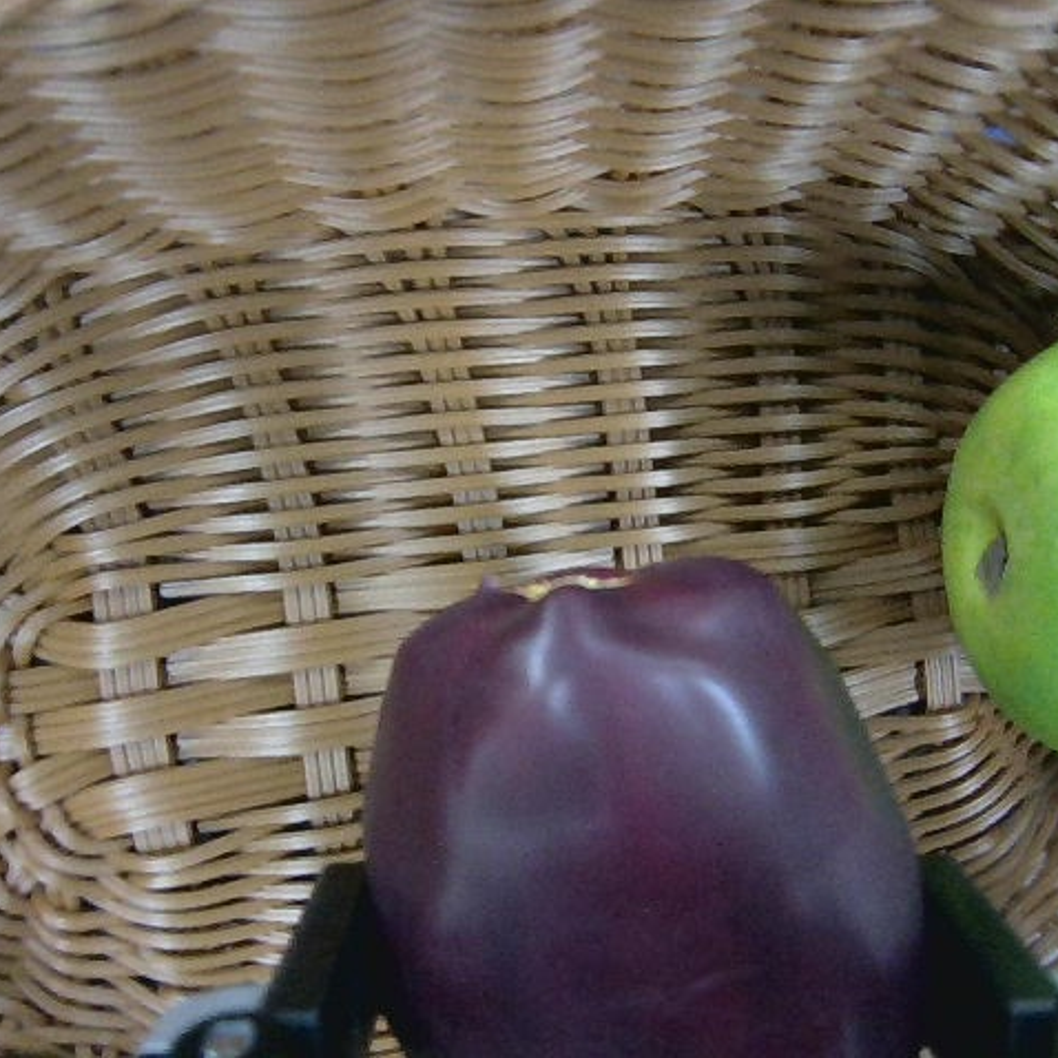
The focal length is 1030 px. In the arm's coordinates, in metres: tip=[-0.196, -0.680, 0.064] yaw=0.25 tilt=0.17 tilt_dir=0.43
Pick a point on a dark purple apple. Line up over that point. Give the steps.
Dark purple apple: at (640, 815)
Spot straight below the gripper: (633, 897)
Error right in the image: about -0.004 m
Error up in the image: about 0.022 m
Image right, in the arm's axes = (cos(yaw), sin(yaw)) = (cos(0.25), sin(0.25)) = (0.969, 0.247)
Image up, in the arm's axes = (-sin(yaw), cos(yaw)) = (-0.247, 0.969)
Move = error right * image right + error up * image up = -0.004 * (0.969, 0.247) + 0.022 * (-0.247, 0.969) = (-0.009, 0.020) m
Goal = tip + move = (-0.196, -0.680) + (-0.009, 0.020) = (-0.205, -0.660) m
Length of the move = sqrt((-0.009)^2 + 0.020^2) = 0.022 m
Lined up already (within 0.02 m)? 0.022 >= 0.02, so no
